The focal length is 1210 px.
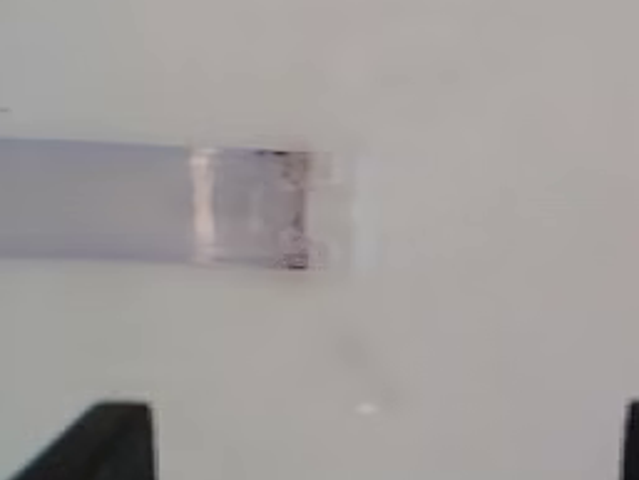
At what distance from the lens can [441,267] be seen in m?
0.35

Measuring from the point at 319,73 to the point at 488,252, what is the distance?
2.80 inches

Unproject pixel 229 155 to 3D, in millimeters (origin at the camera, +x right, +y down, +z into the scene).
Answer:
(-26, -24, 349)

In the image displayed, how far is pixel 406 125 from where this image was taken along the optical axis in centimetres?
34.9

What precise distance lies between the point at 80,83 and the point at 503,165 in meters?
0.12

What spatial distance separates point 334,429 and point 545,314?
2.72 inches

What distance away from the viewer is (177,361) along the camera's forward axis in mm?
348

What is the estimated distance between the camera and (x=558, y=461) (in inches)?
13.64

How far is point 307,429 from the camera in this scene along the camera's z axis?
0.35 meters

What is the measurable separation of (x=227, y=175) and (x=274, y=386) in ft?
0.20

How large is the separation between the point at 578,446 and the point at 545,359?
0.03 meters

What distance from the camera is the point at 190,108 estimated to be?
349mm

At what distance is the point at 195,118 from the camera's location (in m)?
0.35

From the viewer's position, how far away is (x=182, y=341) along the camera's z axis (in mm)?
348

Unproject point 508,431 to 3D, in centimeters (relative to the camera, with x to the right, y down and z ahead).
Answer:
(5.4, 5.5, 34.7)

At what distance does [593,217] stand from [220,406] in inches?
4.74

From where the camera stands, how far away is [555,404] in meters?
0.35

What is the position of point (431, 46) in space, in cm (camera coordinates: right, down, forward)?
(3.2, -5.6, 34.9)
